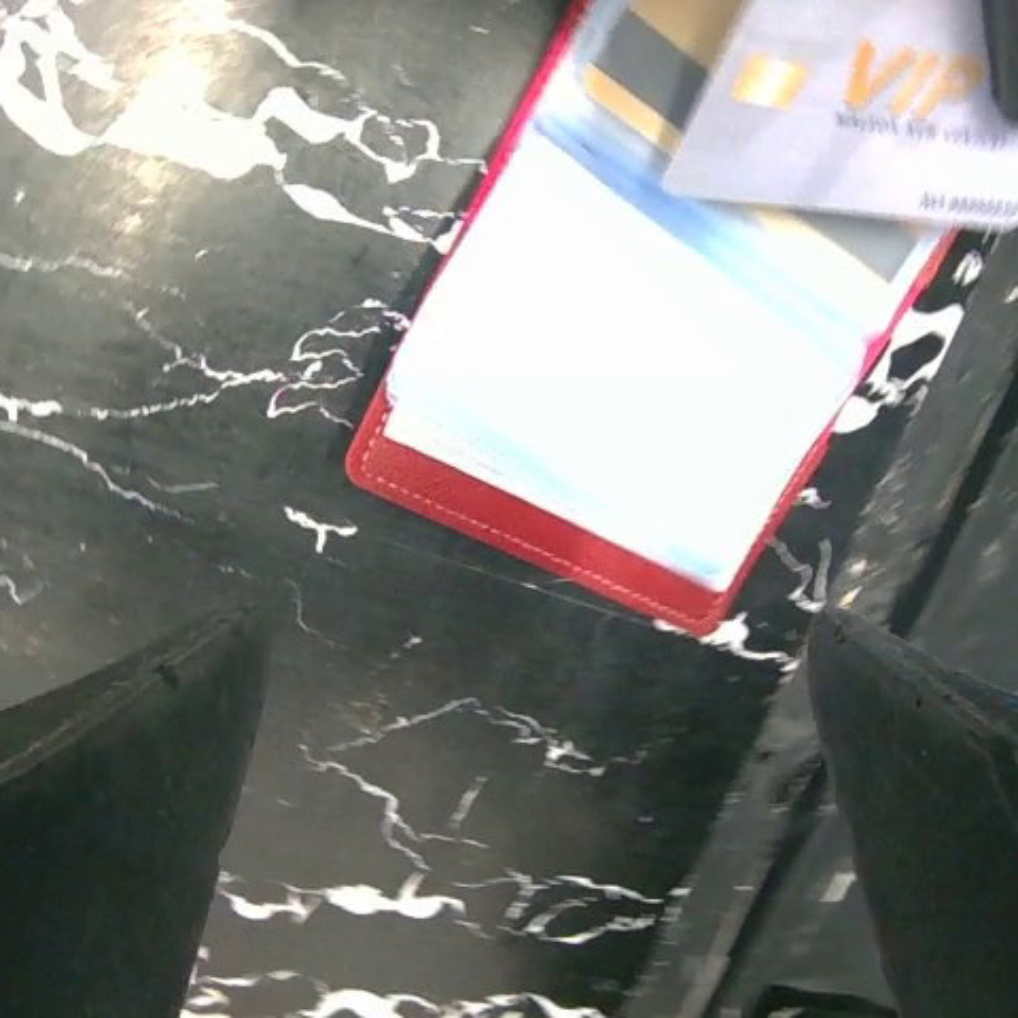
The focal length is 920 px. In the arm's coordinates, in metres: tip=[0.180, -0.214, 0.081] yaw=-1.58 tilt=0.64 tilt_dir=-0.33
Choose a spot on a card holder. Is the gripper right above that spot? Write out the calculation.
Card holder: at (416, 482)
Going straight down, the gripper lands at: (474, 526)
Gap right in the picture ≈ -0.013 m
Gap up in the picture ≈ 0.011 m
Picture right, in the arm's axes = (cos(yaw), sin(yaw)) = (cos(-1.58), sin(-1.58)) = (-0.009, -1.000)
Picture up, in the arm's axes = (-sin(yaw), cos(yaw)) = (1.000, -0.009)
Move = gap right × picture right + gap up × picture up = -0.013 × (-0.009, -1.000) + 0.011 × (1.000, -0.009) = (0.011, 0.013) m
New position = tip + move = (0.180, -0.214) + (0.011, 0.013) = (0.191, -0.201) m
Length of the move = √(0.011² + 0.013²) = 0.017 m
Lined up (within 0.02 m)? 0.017 < 0.02, so yes
